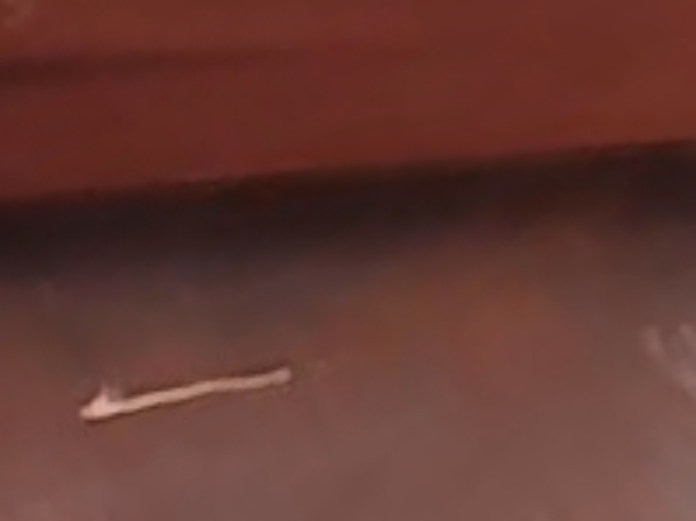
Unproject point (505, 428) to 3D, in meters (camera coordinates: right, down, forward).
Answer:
(0.046, 0.050, 0.628)

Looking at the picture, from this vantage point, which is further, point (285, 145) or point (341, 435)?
point (285, 145)

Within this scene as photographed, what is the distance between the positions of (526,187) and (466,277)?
0.168ft

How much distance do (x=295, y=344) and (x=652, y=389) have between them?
110mm

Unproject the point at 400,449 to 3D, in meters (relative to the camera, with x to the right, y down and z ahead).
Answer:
(0.015, 0.056, 0.618)

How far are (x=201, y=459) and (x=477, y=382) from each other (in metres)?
0.092

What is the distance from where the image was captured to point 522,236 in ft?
2.263

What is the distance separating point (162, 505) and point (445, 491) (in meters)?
0.083

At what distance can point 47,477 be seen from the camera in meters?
0.592

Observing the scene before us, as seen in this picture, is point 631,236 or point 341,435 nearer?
point 341,435

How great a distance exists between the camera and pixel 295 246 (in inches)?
26.66

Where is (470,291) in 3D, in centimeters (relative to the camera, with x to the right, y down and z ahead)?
(3.8, 1.0, 66.8)

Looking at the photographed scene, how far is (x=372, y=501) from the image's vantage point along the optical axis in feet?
1.974

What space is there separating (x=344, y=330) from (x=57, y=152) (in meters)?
0.115

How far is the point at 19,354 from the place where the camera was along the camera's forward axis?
62.8 centimetres

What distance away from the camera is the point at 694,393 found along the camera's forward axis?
65.4 cm

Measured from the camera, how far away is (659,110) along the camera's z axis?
71.5 centimetres

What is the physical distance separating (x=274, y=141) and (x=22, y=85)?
89 mm

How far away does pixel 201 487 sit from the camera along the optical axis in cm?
59.5

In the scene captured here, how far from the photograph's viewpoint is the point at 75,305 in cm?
64.7
